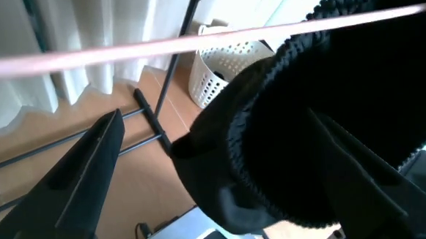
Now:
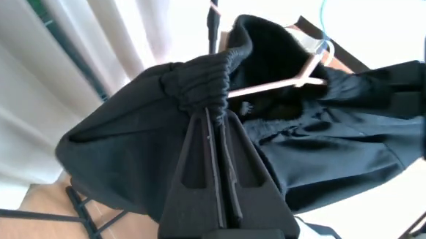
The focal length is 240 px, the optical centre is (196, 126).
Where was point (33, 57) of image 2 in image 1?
out of view
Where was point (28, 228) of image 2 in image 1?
out of view
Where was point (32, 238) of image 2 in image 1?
out of view
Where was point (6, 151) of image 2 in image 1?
out of view
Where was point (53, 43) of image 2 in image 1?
out of view
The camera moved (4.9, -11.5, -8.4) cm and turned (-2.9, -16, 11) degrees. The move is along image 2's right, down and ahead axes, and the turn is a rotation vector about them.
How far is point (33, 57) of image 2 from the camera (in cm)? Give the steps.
Same point in image 1: out of view, so can't triangulate
Depth by eye ≈ 66.3 cm
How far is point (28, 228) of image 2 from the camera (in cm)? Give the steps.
Same point in image 1: out of view, so can't triangulate
Depth by eye ≈ 112.8 cm
